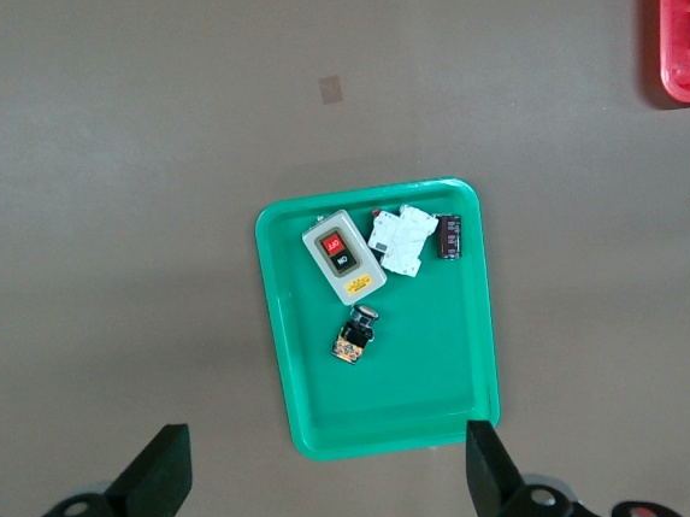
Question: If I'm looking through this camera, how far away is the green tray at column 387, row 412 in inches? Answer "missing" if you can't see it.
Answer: 24.1 inches

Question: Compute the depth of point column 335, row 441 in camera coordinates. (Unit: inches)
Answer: 23.8 inches

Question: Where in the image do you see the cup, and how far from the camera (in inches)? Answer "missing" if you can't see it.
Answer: missing

